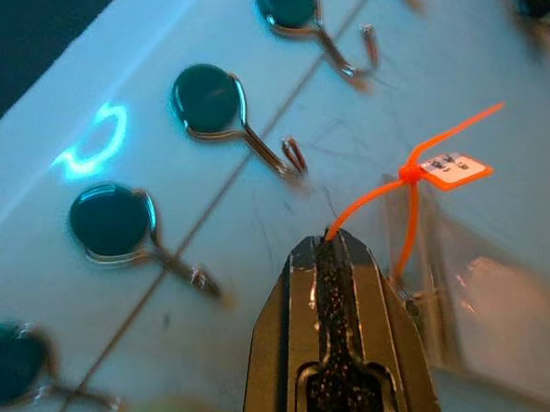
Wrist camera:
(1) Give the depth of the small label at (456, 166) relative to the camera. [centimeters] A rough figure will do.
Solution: 10 centimeters
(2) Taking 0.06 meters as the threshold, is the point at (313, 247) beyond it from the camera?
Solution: yes
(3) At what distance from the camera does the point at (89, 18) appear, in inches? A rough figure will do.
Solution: 4 inches
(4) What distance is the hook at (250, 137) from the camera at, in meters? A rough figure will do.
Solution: 0.11 meters
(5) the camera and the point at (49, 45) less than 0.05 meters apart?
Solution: no
